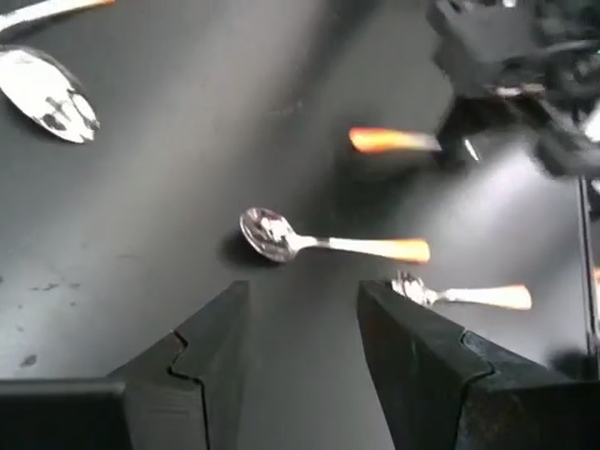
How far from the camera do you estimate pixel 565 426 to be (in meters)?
0.04

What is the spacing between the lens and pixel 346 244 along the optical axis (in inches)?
12.24

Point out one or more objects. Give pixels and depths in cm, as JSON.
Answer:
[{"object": "spoon", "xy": [329, 240], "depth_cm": 30.4}]

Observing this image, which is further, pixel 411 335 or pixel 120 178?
pixel 120 178

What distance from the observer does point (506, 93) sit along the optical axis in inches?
11.72

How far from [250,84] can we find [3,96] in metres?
0.18

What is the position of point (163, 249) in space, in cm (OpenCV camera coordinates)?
(-8.4, 1.5, 24.1)

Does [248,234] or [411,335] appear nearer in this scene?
[411,335]

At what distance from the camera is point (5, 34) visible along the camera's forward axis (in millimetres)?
248

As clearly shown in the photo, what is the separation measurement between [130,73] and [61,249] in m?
0.14

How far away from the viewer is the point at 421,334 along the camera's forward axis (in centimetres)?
7.5

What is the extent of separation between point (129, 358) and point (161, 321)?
2.6cm

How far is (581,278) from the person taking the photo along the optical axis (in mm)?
445

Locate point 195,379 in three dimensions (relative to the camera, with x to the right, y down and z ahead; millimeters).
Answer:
(-15, 22, 57)

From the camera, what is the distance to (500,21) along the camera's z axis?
0.887 ft

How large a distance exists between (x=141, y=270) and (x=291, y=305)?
98 millimetres

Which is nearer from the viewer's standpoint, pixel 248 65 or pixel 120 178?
pixel 120 178

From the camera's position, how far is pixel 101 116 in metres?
0.26
